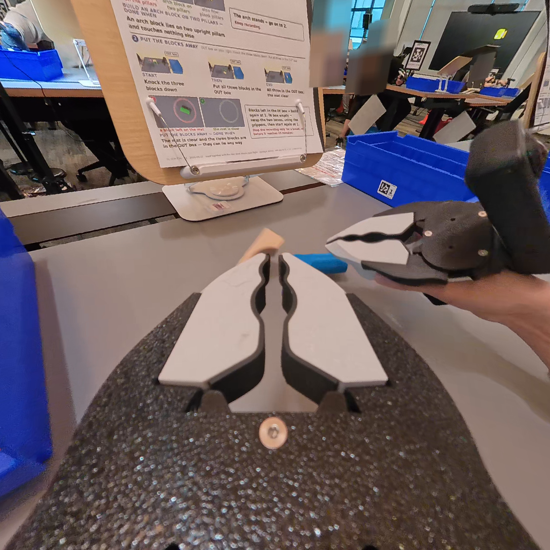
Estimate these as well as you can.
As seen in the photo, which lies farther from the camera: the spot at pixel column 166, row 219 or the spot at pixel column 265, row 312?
The spot at pixel column 166, row 219.
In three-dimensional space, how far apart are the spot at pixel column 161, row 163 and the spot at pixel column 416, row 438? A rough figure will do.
Roughly 36cm.
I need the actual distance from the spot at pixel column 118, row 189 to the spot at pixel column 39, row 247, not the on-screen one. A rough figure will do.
Roughly 19cm.
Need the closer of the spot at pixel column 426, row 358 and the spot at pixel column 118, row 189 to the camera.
The spot at pixel column 426, row 358.
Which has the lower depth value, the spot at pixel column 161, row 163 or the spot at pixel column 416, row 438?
The spot at pixel column 416, row 438.
